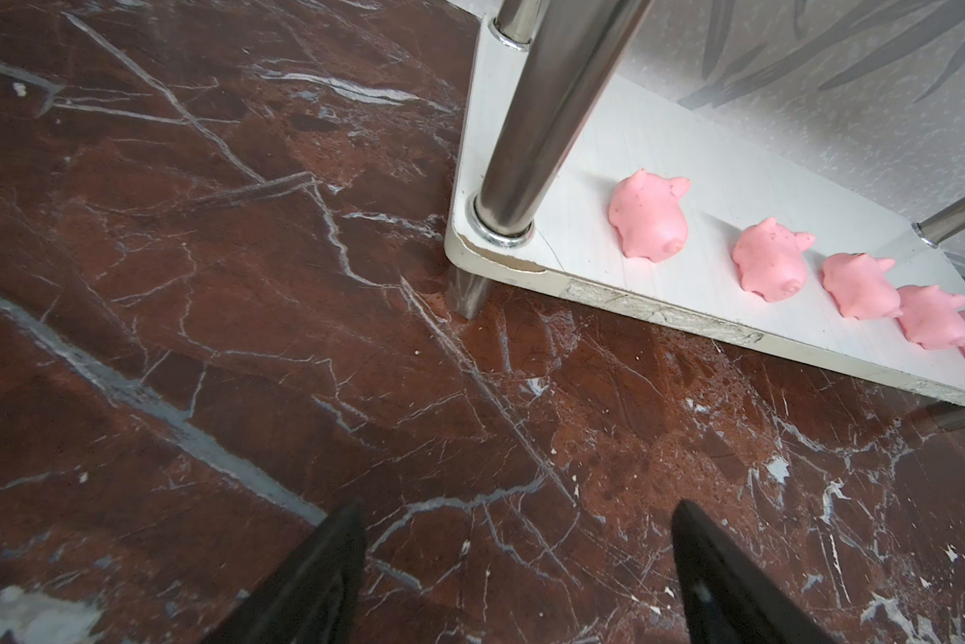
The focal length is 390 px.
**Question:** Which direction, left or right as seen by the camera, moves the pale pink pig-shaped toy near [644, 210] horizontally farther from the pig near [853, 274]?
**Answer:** Left

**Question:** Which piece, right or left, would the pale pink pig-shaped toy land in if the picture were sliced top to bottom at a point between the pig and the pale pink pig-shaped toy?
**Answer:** Left

